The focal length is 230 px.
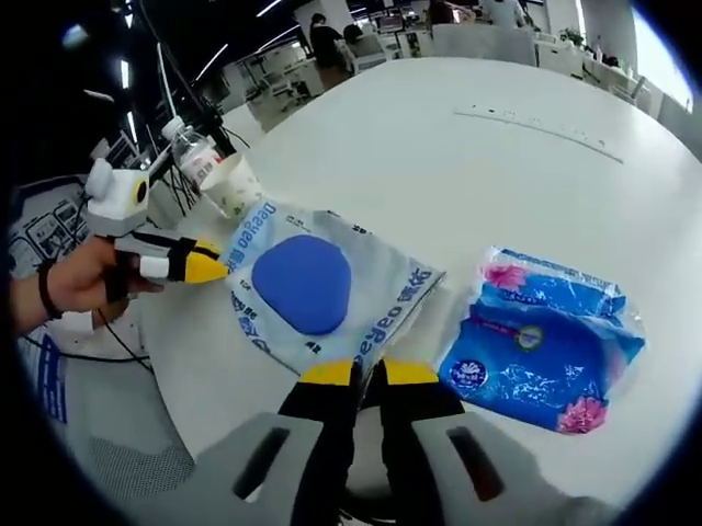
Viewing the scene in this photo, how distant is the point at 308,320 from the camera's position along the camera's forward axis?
162mm

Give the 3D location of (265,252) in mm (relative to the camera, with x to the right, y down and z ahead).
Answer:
(-94, -4, 214)

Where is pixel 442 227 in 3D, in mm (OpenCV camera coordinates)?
(67, -24, 184)

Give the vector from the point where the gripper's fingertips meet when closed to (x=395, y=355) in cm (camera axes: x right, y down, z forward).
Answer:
(1.0, 0.9, 1.1)

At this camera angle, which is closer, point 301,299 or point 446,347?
point 446,347

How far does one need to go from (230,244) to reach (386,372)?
21.7 centimetres

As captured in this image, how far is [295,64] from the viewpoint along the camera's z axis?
118.92 inches

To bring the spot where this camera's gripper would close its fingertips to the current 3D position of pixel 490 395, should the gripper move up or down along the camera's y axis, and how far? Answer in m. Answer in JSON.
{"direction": "down", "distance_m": 0.027}

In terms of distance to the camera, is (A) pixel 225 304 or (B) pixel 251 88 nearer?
(A) pixel 225 304

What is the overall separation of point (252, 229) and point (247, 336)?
0.373 feet

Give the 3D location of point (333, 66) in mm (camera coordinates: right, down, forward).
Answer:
(-425, -2900, 2624)

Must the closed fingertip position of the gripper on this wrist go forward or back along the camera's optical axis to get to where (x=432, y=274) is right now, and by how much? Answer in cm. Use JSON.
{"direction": "forward", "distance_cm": 2.2}

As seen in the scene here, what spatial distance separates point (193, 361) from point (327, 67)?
3928 mm

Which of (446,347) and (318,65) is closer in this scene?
(446,347)

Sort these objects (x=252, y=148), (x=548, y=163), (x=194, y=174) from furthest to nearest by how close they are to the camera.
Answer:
(x=252, y=148) > (x=194, y=174) > (x=548, y=163)

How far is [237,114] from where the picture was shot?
1.42m

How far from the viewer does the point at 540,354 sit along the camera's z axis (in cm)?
10.2

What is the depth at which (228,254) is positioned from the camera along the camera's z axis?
0.736 ft

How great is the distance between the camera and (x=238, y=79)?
125.46 inches

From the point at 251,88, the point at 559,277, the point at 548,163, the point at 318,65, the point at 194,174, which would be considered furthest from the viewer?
the point at 251,88

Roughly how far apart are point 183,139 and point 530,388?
1.377 feet

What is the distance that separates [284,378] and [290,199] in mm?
208

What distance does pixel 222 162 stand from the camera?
241mm

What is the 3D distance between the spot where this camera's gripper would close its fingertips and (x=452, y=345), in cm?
4.6

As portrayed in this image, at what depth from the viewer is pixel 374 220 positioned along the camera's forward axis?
0.21 metres

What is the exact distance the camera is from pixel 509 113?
0.26m

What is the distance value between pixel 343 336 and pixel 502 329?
104 millimetres
